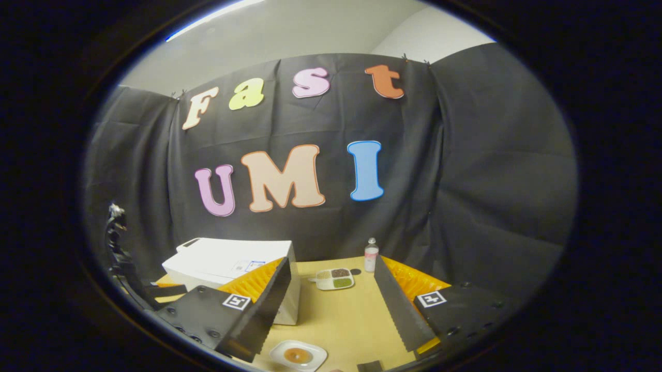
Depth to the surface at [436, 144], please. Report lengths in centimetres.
70 centimetres.
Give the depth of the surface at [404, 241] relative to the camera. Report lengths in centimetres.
80 centimetres.
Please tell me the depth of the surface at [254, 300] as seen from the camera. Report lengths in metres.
0.08 metres.
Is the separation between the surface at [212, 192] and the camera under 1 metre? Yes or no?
Yes.
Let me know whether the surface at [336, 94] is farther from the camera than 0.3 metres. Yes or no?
Yes.
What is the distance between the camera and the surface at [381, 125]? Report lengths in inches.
28 inches.
